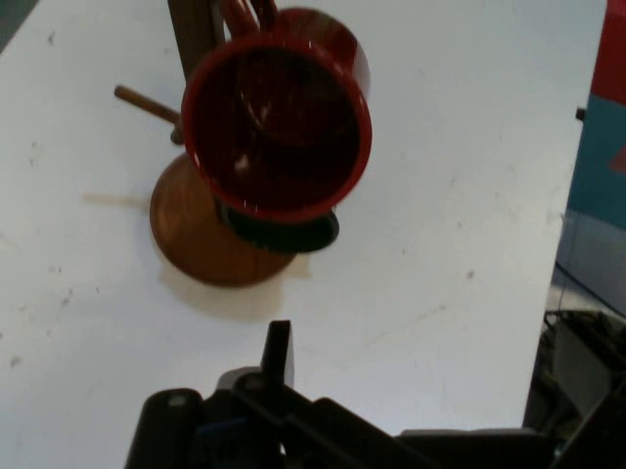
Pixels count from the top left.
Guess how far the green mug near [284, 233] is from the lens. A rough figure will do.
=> about 46 centimeters
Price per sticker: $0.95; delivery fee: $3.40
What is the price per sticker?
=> The price per sticker is $0.95.
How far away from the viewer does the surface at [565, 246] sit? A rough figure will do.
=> about 115 centimeters
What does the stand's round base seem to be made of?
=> Brown wood
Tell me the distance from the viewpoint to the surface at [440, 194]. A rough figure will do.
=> about 57 centimeters
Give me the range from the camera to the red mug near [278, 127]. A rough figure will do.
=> about 38 centimeters
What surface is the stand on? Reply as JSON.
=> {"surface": "table", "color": "white", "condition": "scuffed"}
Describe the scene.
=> A shiny red mug hangs on a wooden stand with a round base, with a dark green object partly hidden below it. The stand is on a scuffed white surface. Black gripper parts show along the bottom, and red and blue areas are visible at the right edge.
